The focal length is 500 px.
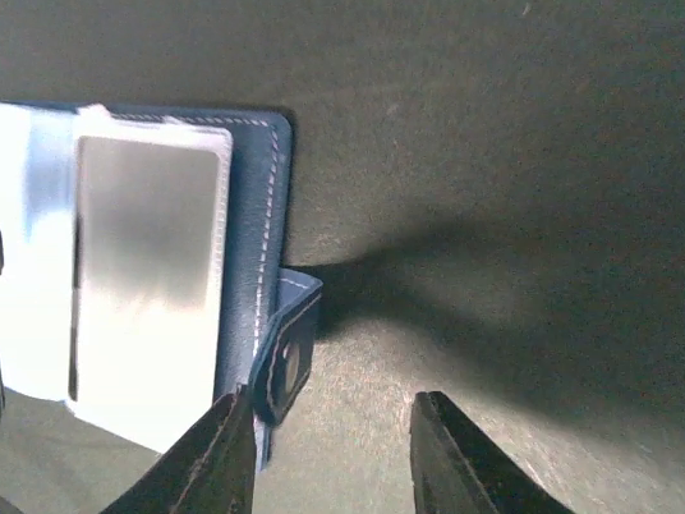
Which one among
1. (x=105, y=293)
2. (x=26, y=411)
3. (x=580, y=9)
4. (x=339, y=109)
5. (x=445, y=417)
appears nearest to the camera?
(x=445, y=417)

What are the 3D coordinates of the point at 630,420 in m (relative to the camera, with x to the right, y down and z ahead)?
(0.063, 0.036, 0.112)

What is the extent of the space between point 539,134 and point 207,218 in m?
0.088

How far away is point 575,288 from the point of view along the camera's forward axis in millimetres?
113

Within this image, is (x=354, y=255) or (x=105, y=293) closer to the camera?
(x=354, y=255)

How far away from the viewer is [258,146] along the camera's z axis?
0.133 metres

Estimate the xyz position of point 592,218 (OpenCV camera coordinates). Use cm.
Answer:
(5.4, -0.8, 11.0)

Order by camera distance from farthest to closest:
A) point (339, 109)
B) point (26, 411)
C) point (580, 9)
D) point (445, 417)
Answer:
point (26, 411) > point (339, 109) > point (580, 9) > point (445, 417)

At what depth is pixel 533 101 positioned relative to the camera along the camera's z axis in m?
0.110

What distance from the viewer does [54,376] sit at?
0.174 metres

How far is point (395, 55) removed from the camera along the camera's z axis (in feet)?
0.392

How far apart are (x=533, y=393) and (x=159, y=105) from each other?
0.128m

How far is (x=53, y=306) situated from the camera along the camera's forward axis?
0.169 metres

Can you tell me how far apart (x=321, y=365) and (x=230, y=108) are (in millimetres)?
75

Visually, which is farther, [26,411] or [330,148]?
[26,411]

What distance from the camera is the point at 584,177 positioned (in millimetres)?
109

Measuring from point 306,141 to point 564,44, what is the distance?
0.063 metres

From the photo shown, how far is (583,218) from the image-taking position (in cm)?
11.0

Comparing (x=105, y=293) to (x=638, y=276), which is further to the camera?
(x=105, y=293)

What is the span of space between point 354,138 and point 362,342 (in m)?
0.052

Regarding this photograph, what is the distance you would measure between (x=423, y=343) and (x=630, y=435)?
4.9cm

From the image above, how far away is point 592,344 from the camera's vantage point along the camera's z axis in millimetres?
113

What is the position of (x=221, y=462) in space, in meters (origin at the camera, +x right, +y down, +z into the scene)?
(-0.019, 0.032, 0.078)
